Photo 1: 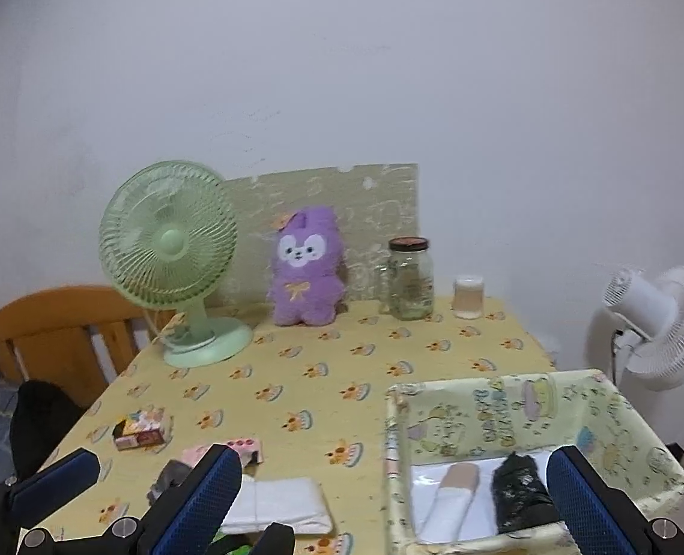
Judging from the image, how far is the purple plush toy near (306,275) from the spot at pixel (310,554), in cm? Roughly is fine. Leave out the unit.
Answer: 49
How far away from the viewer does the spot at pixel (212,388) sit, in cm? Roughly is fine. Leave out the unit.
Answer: 51
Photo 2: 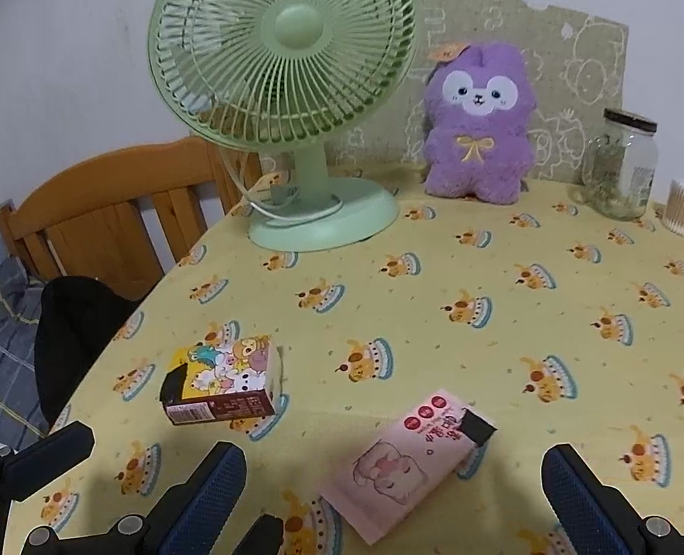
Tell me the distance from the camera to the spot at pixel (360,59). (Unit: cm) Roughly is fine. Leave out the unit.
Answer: 27
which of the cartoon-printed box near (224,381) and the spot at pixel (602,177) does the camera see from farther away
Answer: spot at pixel (602,177)
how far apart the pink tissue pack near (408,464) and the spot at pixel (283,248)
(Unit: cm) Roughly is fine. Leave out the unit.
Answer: 27
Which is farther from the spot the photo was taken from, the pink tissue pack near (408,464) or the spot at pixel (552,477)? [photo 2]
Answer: pink tissue pack near (408,464)
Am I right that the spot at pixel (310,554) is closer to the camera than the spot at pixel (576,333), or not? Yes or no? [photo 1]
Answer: yes
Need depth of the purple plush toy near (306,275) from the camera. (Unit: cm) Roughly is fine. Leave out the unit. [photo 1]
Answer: 67
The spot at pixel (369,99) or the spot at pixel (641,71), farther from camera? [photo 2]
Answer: spot at pixel (641,71)
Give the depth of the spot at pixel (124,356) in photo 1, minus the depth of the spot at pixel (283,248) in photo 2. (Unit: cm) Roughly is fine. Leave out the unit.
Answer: 45
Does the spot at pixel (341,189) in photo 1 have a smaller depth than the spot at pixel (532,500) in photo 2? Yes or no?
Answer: no
